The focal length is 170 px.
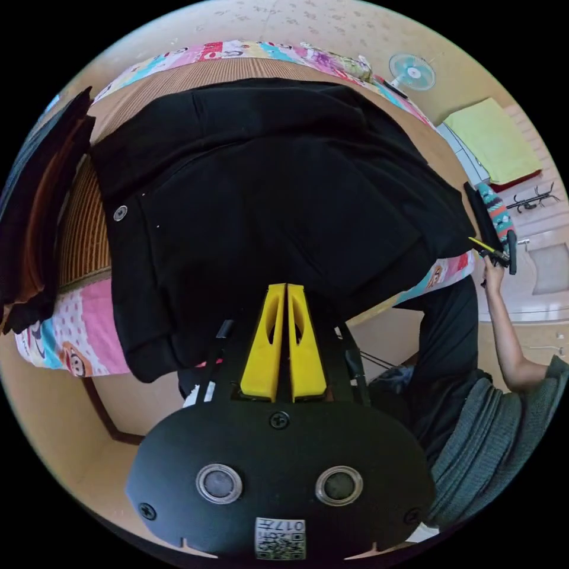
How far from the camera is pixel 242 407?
0.049 metres

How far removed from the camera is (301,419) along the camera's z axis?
0.152ft

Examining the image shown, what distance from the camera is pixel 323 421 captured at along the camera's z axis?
45 millimetres
